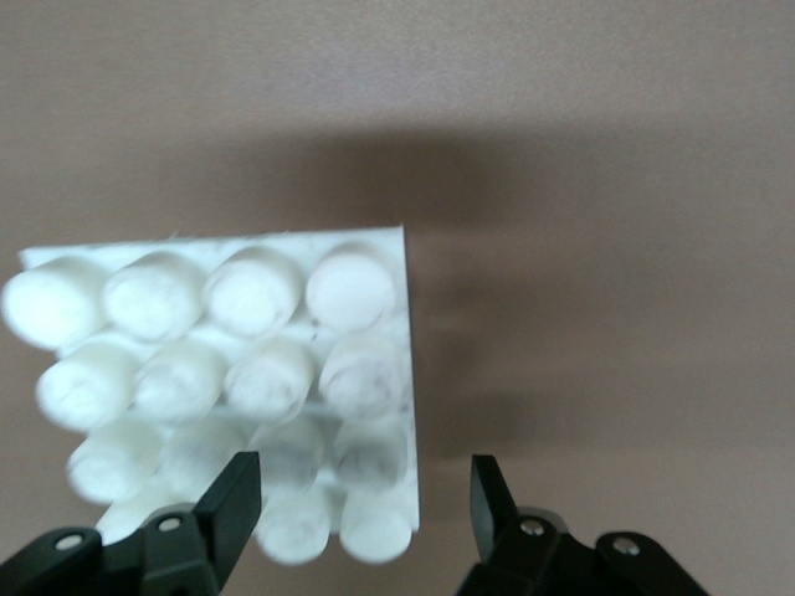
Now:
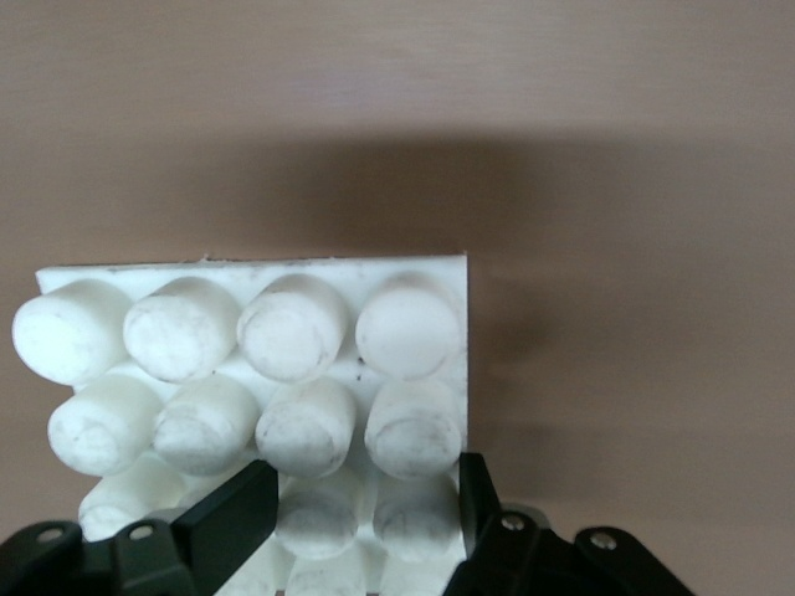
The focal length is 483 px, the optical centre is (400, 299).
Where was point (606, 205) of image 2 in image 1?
[285, 169]
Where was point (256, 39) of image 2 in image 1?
out of view
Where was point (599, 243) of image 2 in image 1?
[289, 204]
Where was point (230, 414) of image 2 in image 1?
moved
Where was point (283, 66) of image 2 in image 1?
out of view
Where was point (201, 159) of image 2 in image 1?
out of view
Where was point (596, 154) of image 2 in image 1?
[264, 126]
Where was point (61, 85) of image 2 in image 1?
out of view
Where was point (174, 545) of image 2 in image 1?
on the gripper
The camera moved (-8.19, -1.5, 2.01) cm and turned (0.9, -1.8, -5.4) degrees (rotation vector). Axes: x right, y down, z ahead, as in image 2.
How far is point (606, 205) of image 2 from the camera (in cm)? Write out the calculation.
Match in image 1: (285, 169)
Lens distortion: small
Without the rotation = (285, 169) rotated by (-0.9, 1.8, 5.4) degrees = (314, 169)
Disparity in x = 314 - 606 = -292 px
Pixels from centre = 314 - 400 = -86 px
Depth = (focal length * move right - pixels from centre * move ahead) / disparity = (483 * (-8.19) - (-86) * 2.01) / (-292) = (-3955.77 - (-172.86)) / (-292) = -3782.91 / (-292) = 13.0 cm
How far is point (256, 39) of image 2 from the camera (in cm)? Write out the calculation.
Match in image 1: out of view, so can't triangulate
Estimated depth ~ 12.2 cm
